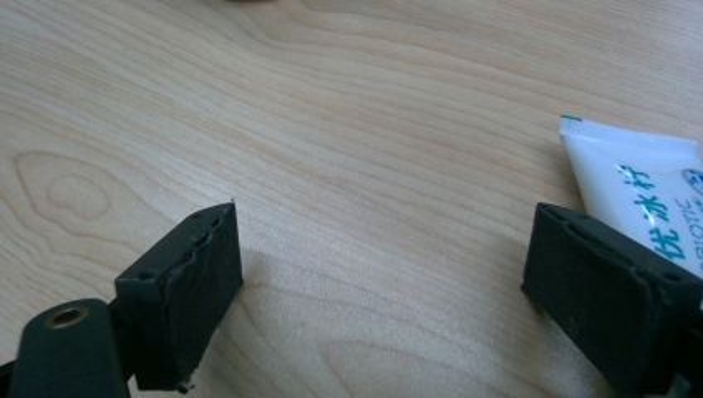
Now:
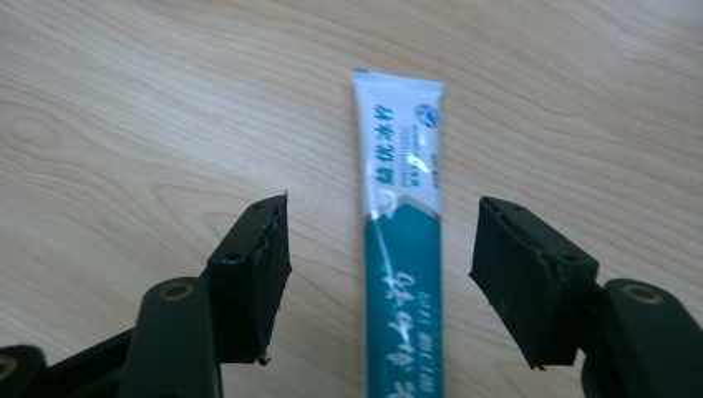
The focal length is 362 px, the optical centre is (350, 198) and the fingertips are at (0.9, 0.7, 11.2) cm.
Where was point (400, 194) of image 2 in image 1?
out of view
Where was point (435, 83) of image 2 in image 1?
[686, 141]
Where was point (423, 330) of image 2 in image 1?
out of view
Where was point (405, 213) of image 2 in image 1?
out of view
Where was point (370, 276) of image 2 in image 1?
out of view
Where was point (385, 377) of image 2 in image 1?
out of view
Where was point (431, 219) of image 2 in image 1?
out of view
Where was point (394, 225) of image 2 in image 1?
out of view
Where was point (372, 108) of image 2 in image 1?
[613, 170]
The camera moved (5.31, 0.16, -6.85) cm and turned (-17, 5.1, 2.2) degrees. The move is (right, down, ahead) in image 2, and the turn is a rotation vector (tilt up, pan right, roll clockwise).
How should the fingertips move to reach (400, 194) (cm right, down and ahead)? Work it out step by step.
Match in image 1: out of view, so can't triangulate
Estimated depth ≈ 15.7 cm
Right of the camera = (x - centre x) * depth / focal length = (400 - 350) * 15.7 / 362 = 2.2 cm
Down from the camera = (y - centre y) * depth / focal length = (194 - 198) * 15.7 / 362 = -0.2 cm
From the fingertips = (right, down, depth) - fingertips = (2.2, -0.2, 15.7) - (0.9, 0.7, 11.2) = (1.3, -0.9, 4.5) cm
Would closing now pinch that exact spot? no
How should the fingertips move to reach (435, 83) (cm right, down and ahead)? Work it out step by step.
Match in image 1: (686, 141)
Lens distortion: small
With the camera's turn undone = (686, 141) rotated by (17, -5.1, -2.2) degrees = (655, 18)
Parallax in x = 655 - 435 = 220 px
Pixels from centre = 655 - 350 = 305 px
Depth = (focal length * move right - pixels from centre * move ahead) / parallax = (362 * 5.31 - 305 * (-6.85)) / 220 = (1922.22 - (-2089.25)) / 220 = 4011.47 / 220 = 18.2 cm
Right of the camera = (x - centre x) * depth / focal length = (435 - 350) * 18.2 / 362 = 4.3 cm
Down from the camera = (y - centre y) * depth / focal length = (83 - 198) * 18.2 / 362 = -5.8 cm
From the fingertips = (right, down, depth) - fingertips = (4.3, -5.8, 18.2) - (0.9, 0.7, 11.2) = (3.4, -6.5, 7.0) cm
Would closing now pinch that exact spot? no
